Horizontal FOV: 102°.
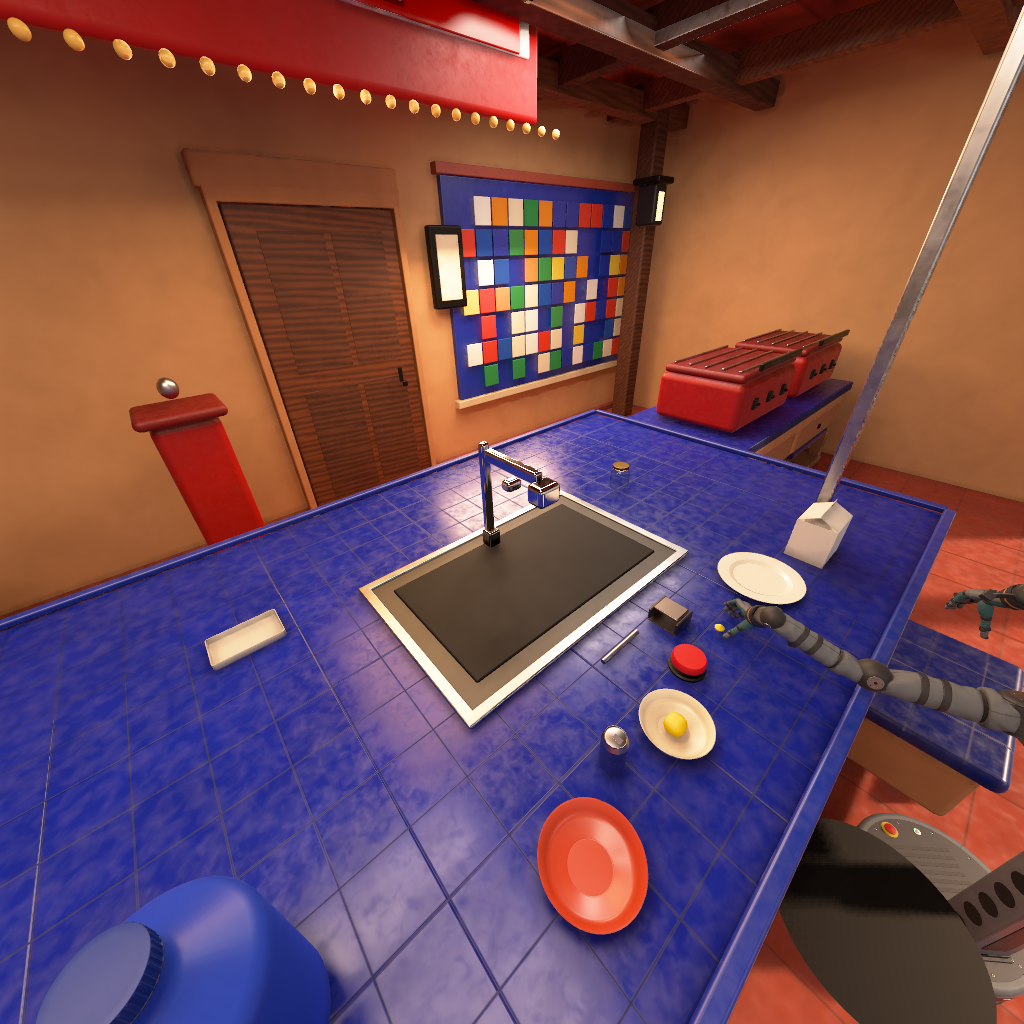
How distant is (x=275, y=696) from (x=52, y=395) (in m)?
2.765

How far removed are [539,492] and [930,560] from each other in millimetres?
1592

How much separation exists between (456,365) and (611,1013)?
169.95 inches

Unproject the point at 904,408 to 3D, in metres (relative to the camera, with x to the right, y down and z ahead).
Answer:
(3.843, -1.013, 3.996)

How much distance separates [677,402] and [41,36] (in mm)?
4035

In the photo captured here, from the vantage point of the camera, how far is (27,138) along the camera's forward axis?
2.099m

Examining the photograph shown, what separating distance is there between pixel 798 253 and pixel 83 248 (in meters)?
5.806

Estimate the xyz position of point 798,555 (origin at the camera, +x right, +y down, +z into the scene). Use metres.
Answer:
(1.171, 0.178, 1.668)

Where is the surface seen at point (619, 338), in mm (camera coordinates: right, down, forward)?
(1426, -2301, 5413)

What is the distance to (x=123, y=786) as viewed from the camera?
40.00 inches

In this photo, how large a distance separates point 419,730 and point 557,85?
472.5cm

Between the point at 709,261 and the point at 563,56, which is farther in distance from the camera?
the point at 709,261

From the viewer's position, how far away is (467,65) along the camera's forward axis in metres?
2.270

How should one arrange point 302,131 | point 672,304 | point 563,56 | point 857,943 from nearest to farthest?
point 857,943, point 302,131, point 563,56, point 672,304

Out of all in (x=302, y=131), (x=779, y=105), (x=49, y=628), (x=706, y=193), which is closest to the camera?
(x=49, y=628)

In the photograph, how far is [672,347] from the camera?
551.3cm

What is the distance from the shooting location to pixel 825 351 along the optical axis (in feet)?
11.823

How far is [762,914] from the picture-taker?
0.764 m

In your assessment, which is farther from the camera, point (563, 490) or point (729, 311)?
point (729, 311)

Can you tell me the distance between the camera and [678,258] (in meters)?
5.048

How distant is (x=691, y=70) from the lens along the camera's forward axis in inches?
120.99

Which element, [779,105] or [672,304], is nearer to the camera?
[779,105]

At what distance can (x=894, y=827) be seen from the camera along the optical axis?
146.4 cm
